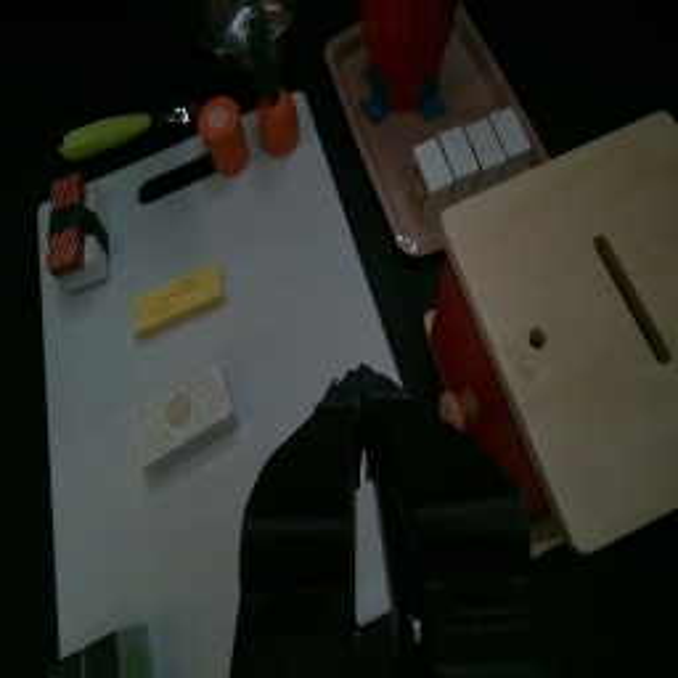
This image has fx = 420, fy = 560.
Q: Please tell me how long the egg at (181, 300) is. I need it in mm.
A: 74 mm
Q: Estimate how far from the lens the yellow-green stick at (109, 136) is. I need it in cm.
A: 40 cm
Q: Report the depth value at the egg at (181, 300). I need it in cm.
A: 33 cm
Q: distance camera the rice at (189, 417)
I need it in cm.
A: 29 cm
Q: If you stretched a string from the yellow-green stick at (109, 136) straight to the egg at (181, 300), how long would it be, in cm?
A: 17 cm
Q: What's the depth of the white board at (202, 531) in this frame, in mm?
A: 287 mm
